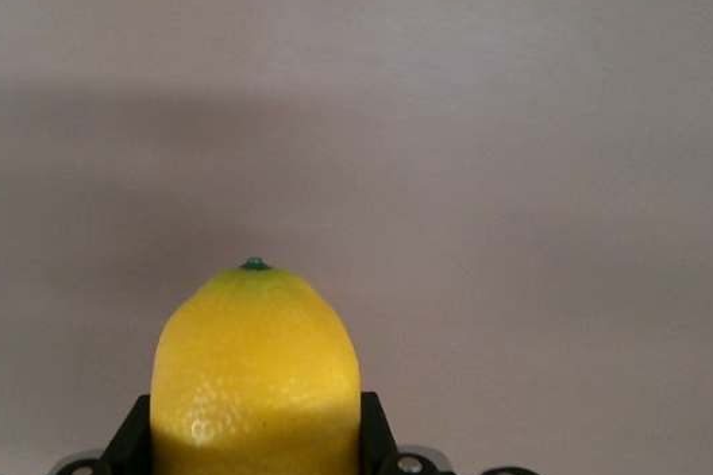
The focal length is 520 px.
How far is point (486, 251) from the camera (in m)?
0.360
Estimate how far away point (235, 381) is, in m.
0.127
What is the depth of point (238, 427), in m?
0.123
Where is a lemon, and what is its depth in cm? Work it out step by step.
Pixel: (257, 379)
Opposite edges: (151, 402), (358, 402)
Size in pixels = 358 - 151 = 207 px
Physical size ≈ 5.5 cm
Distance = focal length · physical size / size in pixels = 520 · 5.5 / 207 = 13.8 cm
